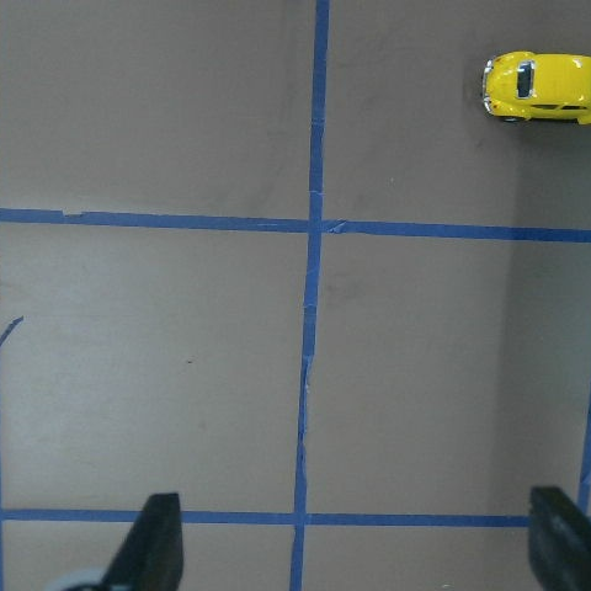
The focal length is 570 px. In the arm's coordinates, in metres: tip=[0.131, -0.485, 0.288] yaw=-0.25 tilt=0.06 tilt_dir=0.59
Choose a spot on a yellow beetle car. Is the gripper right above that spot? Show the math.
Yellow beetle car: at (526, 85)
Where the gripper would land: (310, 343)
Offset right in the image ≈ 0.151 m
Offset up in the image ≈ 0.185 m
Image right, in the arm's axes = (cos(yaw), sin(yaw)) = (cos(-0.25), sin(-0.25)) = (0.969, -0.247)
Image up, in the arm's axes = (-sin(yaw), cos(yaw)) = (0.247, 0.969)
Move = offset right × image right + offset up × image up = 0.151 × (0.969, -0.247) + 0.185 × (0.247, 0.969) = (0.192, 0.142) m
New position = tip + move = (0.131, -0.485) + (0.192, 0.142) = (0.323, -0.343) m
Distance to move = √(0.192² + 0.142²) = 0.239 m
Lined up (within 0.02 m)? 0.239 ≥ 0.02, so no
